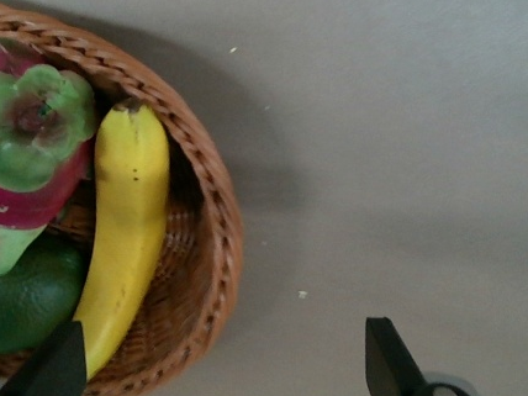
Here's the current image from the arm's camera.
Input: need width of the yellow banana
Measure in cm.
Output: ~3.6 cm
Input: Checking: how far is the yellow banana from my camera right now in cm?
Output: ~22.4 cm
